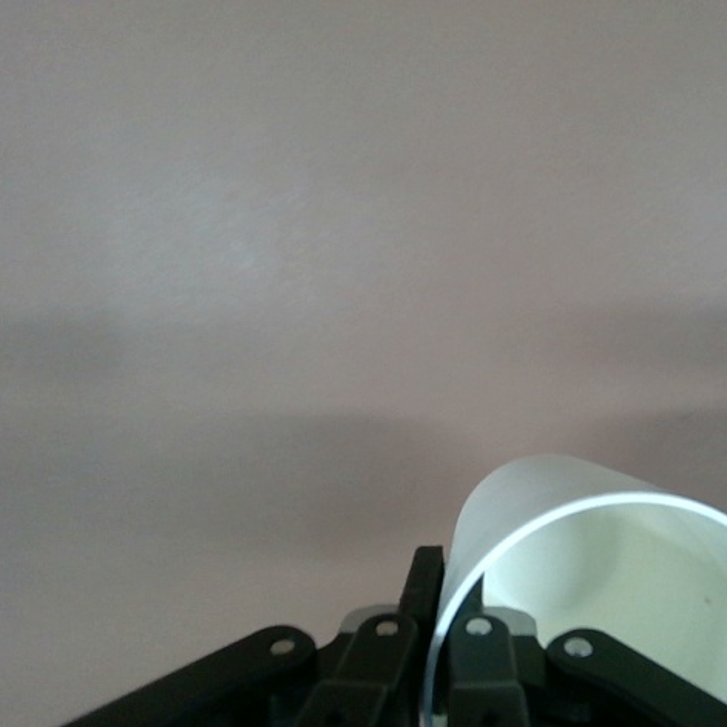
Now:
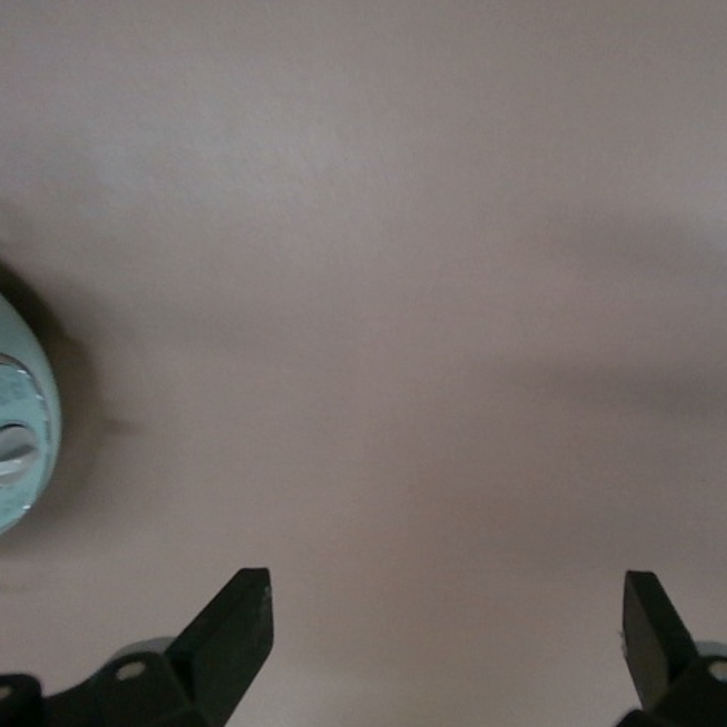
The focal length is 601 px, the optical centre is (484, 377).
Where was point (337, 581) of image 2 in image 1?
[137, 648]
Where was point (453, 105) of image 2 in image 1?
out of view
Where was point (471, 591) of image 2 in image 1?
hidden
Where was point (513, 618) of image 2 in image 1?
hidden
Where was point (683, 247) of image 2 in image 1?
[579, 30]
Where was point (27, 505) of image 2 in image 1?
out of view
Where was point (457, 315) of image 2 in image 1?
[246, 189]
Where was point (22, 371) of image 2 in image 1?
out of view
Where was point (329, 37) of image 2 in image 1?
out of view
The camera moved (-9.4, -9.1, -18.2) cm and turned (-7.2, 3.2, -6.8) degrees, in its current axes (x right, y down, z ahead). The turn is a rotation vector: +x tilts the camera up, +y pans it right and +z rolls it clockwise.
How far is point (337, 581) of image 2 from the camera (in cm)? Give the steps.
Match in image 1: (137, 648)
Lens distortion: small
Without the rotation = (137, 648) rotated by (7.2, -3.2, 6.8) degrees = (82, 526)
Disparity in x = 82 - 337 = -255 px
Pixels from centre = 82 - 484 = -402 px
Depth = (focal length * move right - pixels from centre * move ahead) / disparity = (601 * (-9.4) - (-402) * (-18.2)) / (-255) = (-5649.4 - 7316.4) / (-255) = -12965.8 / (-255) = 50.8 cm
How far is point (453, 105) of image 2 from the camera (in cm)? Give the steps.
Match in image 1: out of view, so can't triangulate
Estimated depth ≈ 40.2 cm
